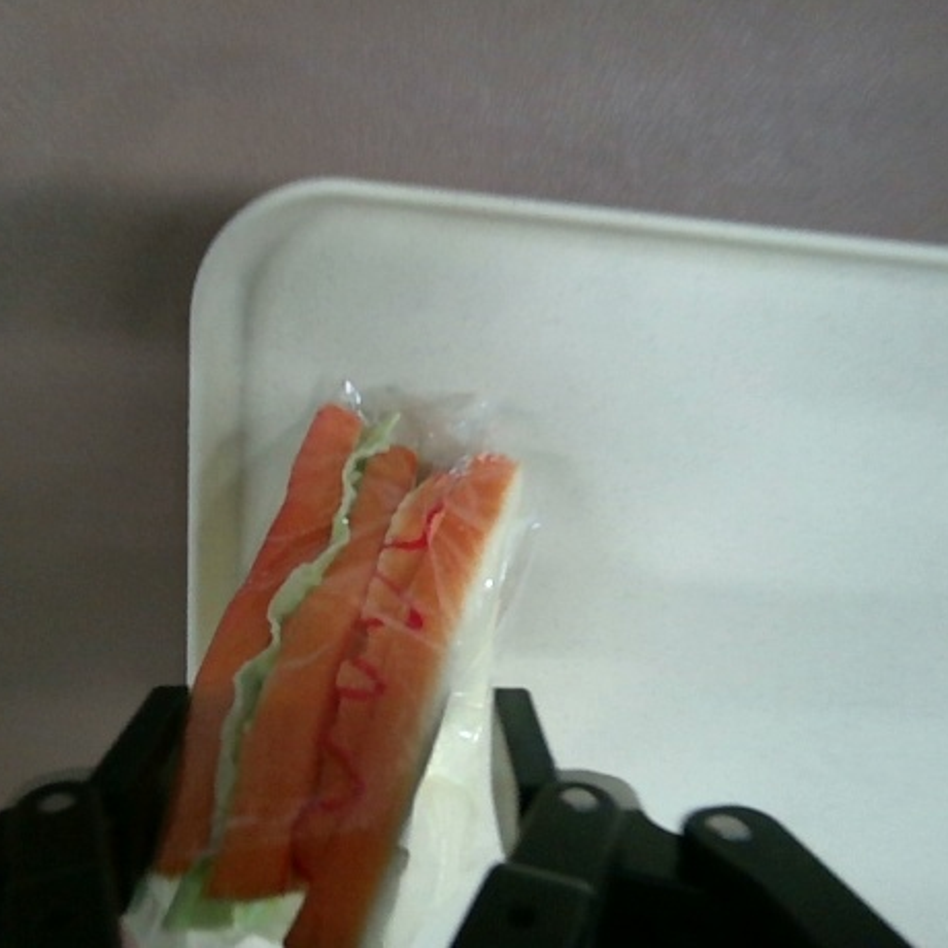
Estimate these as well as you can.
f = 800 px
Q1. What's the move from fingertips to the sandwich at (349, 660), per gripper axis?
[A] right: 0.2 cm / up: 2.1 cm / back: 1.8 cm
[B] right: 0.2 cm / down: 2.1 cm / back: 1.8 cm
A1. [A]

